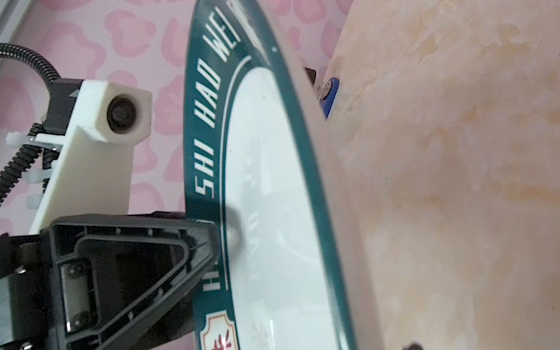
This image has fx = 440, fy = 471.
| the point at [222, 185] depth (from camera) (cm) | 22.3 |
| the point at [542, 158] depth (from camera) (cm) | 25.6 |
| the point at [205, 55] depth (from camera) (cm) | 18.7 |
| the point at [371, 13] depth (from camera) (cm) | 59.4 |
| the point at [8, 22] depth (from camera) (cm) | 60.3 |
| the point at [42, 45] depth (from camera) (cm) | 64.9 |
